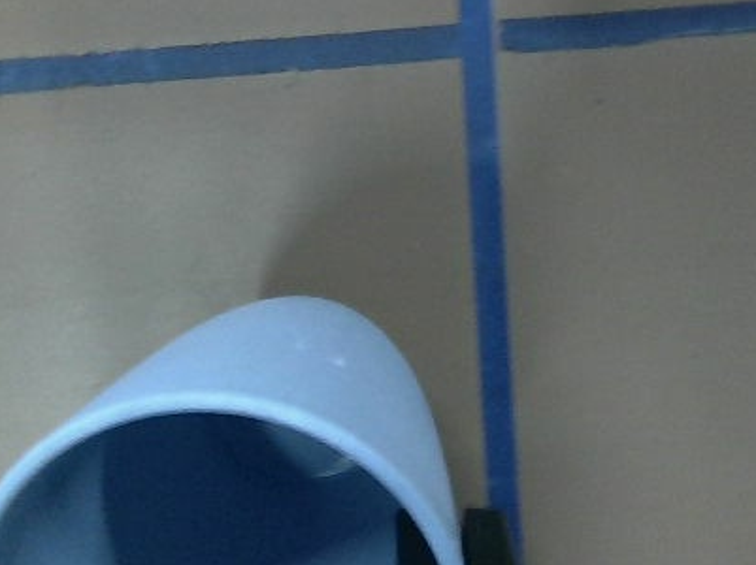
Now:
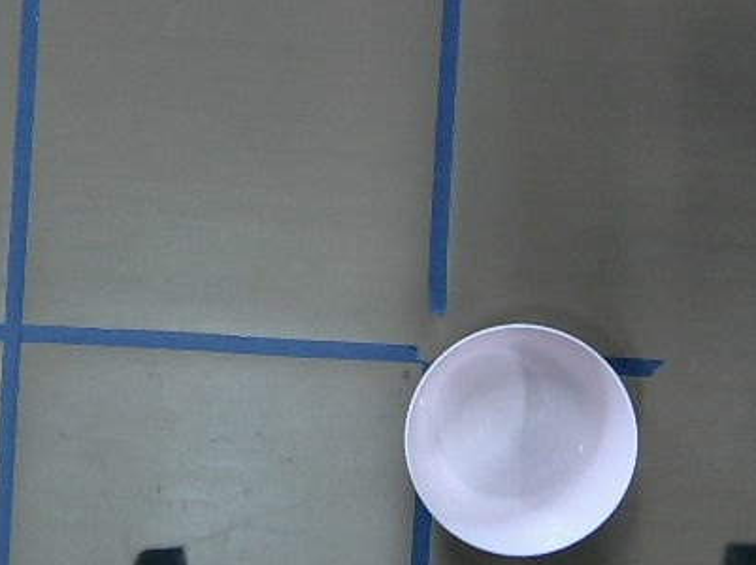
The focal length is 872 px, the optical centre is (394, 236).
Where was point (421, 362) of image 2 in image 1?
out of view
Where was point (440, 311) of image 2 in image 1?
out of view
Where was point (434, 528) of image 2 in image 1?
out of view
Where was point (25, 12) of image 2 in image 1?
out of view
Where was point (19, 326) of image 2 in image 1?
out of view
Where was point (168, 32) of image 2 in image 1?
out of view
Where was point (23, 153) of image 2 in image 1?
out of view
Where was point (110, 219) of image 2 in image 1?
out of view
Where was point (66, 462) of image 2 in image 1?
out of view
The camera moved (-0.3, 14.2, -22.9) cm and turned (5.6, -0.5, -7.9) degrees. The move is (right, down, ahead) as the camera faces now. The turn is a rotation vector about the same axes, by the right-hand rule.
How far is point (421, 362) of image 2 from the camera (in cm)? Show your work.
Same point in image 1: out of view, so can't triangulate
Depth by eye ~ 49.0 cm
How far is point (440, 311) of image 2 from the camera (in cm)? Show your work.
Same point in image 1: out of view, so can't triangulate
Depth by eye ~ 49.1 cm
